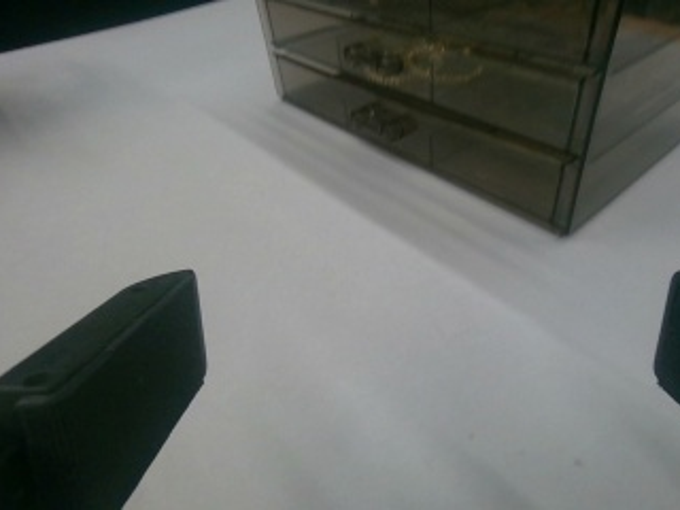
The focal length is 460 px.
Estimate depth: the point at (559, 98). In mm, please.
161 mm.
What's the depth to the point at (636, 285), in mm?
167 mm.
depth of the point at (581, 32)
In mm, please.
144 mm.
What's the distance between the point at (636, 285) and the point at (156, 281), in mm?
167 mm.
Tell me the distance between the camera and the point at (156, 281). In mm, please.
83 mm.
